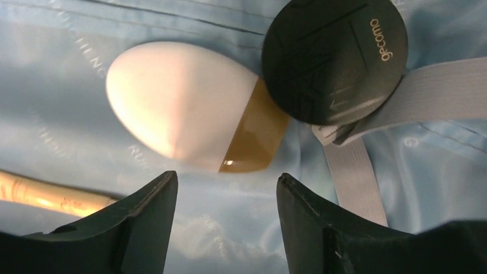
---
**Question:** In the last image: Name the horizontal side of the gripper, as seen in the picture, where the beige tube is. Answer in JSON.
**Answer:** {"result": "left"}

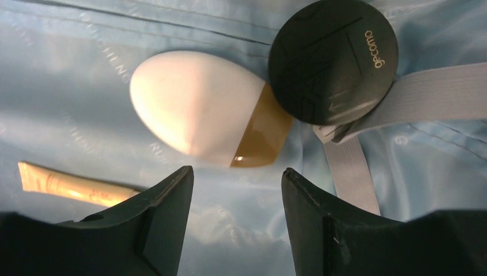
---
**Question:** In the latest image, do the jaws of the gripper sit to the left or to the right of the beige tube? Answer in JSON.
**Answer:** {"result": "right"}

